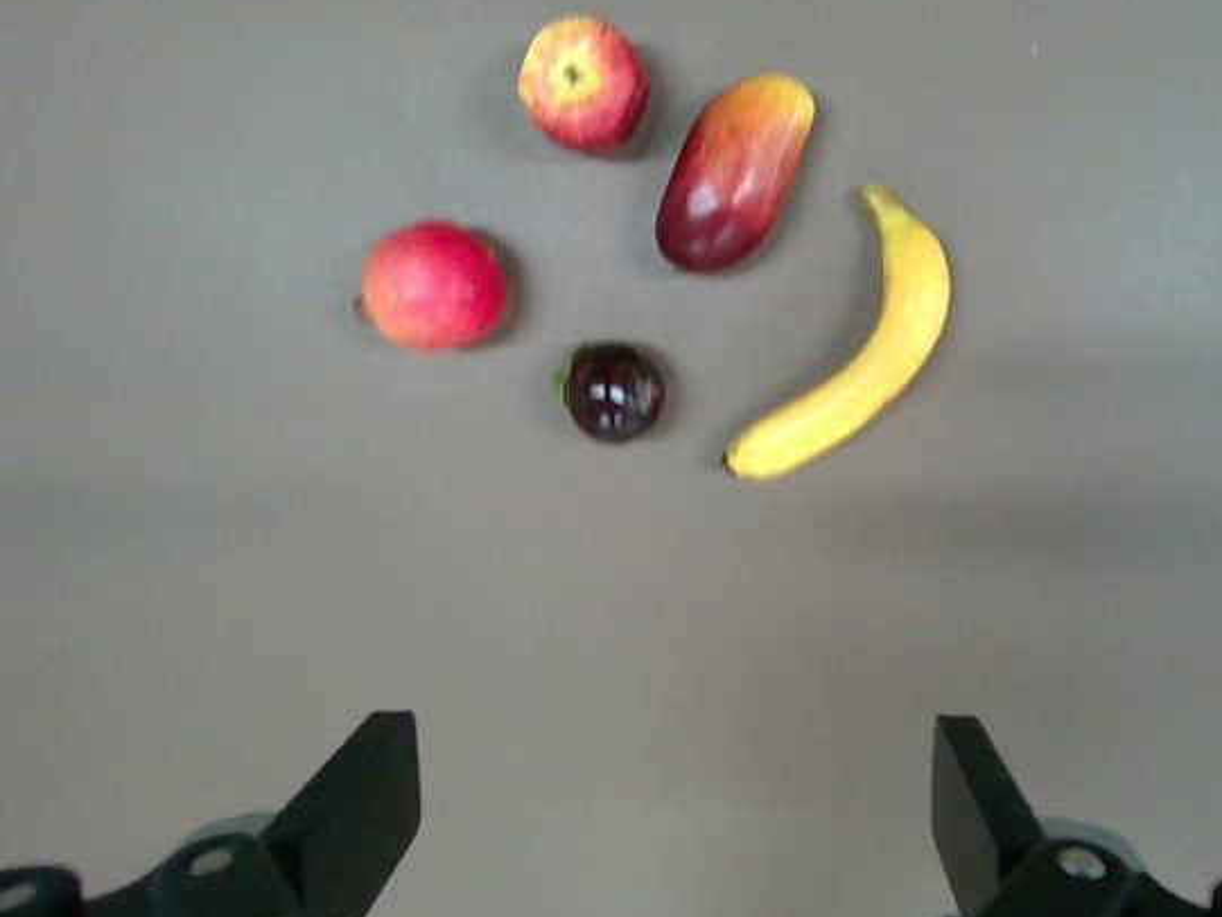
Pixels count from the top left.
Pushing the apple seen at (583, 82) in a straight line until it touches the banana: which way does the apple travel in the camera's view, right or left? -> right
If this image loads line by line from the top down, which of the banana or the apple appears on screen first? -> the apple
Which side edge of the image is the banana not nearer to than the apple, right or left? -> left
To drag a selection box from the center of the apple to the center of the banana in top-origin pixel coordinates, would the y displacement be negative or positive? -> positive
